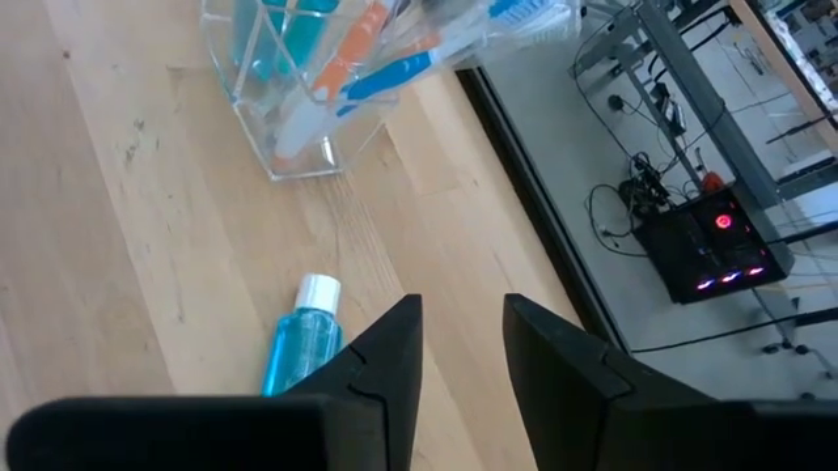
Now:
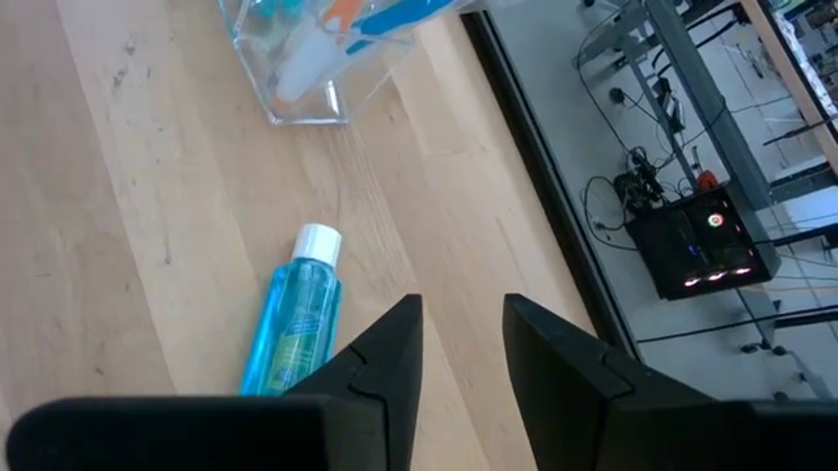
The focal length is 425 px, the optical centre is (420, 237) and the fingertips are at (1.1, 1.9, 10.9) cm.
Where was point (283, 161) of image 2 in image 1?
[283, 214]
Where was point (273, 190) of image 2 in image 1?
[275, 243]
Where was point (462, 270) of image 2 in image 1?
[460, 301]
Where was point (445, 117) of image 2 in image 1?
[437, 156]
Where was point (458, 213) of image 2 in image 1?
[453, 247]
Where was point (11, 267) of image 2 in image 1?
[42, 336]
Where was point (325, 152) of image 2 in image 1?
[323, 201]
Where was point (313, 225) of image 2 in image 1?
[314, 276]
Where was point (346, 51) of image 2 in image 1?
[336, 114]
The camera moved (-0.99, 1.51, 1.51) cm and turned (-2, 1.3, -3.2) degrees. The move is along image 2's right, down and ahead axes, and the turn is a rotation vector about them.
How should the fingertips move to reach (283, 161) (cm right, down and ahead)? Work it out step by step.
Same point in image 1: (283, 214)
Lens distortion: small
Without the rotation = (283, 214) rotated by (2, -1.3, 3.2) degrees = (274, 191)
Parallax in y = 191 − 161 = 30 px
Pixels from centre = 191 − 237 = -46 px
Depth = (focal length × move down − pixels from centre × move ahead) / parallax = (425 × 1.51 − (-46) × 1.51) / 30 = (641.75 − (-69.46)) / 30 = 711.21 / 30 = 23.7 cm
Right of the camera = (x − centre x) × depth / focal length = (283 − 420) × 23.7 / 425 = -7.6 cm
Down from the camera = (y − centre y) × depth / focal length = (161 − 237) × 23.7 / 425 = -4.2 cm
Offset = (right, down, depth) − fingertips = (-7.6, -4.2, 23.7) − (1.1, 1.9, 10.9) = (-8.7, -6.1, 12.8) cm
Between the fingers? no
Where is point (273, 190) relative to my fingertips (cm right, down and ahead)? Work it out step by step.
Same point in image 1: (275, 243)
Lens distortion: small
Without the rotation = (275, 243) rotated by (2, -1.3, 3.2) degrees = (264, 220)
Parallax in y = 220 − 190 = 30 px
Pixels from centre = 220 − 237 = -17 px
Depth = (focal length × move down − pixels from centre × move ahead) / parallax = (425 × 1.51 − (-17) × 1.51) / 30 = (641.75 − (-25.67)) / 30 = 667.42 / 30 = 22.2 cm
Right of the camera = (x − centre x) × depth / focal length = (273 − 420) × 22.2 / 425 = -7.7 cm
Down from the camera = (y − centre y) × depth / focal length = (190 − 237) × 22.2 / 425 = -2.5 cm
Offset = (right, down, depth) − fingertips = (-7.7, -2.5, 22.2) − (1.1, 1.9, 10.9) = (-8.8, -4.4, 11.3) cm
Between the fingers? no
